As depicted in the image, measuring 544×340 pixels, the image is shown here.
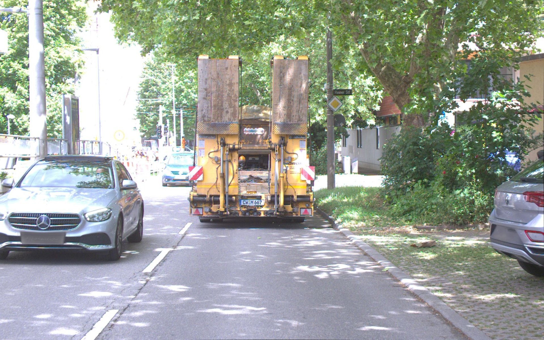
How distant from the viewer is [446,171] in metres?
19.8

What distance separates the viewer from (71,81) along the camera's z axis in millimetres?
78142

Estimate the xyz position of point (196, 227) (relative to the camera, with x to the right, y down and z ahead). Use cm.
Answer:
(-159, 130, 2082)

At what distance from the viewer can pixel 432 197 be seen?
1999 centimetres

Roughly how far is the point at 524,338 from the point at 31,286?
5.83m

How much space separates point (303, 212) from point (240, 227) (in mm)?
1923

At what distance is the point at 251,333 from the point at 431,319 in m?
1.97

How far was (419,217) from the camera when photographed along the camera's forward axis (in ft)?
64.4

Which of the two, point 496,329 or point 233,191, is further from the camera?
point 233,191

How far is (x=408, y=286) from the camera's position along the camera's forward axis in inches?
453

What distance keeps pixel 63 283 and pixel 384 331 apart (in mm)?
4692

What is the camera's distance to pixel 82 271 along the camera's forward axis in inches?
507

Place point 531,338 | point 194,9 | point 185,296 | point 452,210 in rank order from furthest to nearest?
point 194,9, point 452,210, point 185,296, point 531,338

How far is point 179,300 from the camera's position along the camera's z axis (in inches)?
413

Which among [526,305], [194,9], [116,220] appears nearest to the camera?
[526,305]

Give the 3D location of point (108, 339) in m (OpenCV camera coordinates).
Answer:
(-1.37, 1.45, 8.21)

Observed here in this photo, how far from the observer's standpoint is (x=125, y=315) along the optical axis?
31.0 feet

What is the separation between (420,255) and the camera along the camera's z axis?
47.9ft

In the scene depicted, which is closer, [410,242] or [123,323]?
[123,323]

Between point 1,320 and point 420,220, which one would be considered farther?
point 420,220

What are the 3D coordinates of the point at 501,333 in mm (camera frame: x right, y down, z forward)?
(2031, 1454, 8519)

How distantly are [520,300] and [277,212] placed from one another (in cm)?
977

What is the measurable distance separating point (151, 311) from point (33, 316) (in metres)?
1.15
